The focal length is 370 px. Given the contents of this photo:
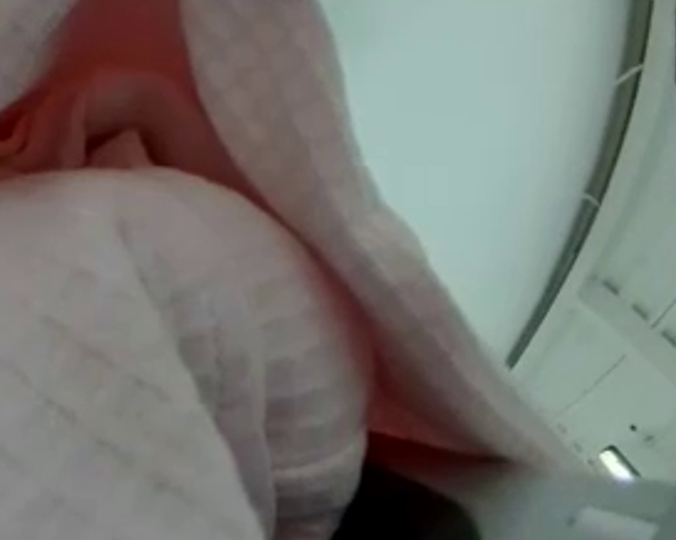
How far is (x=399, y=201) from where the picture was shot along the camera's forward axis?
84.1 cm

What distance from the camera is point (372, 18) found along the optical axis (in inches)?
19.88

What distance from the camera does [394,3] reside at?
0.516 metres

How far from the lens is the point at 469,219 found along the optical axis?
116.2 centimetres

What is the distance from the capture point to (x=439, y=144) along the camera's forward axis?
32.12 inches

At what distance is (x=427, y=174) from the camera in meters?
0.854

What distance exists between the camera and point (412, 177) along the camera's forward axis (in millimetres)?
817
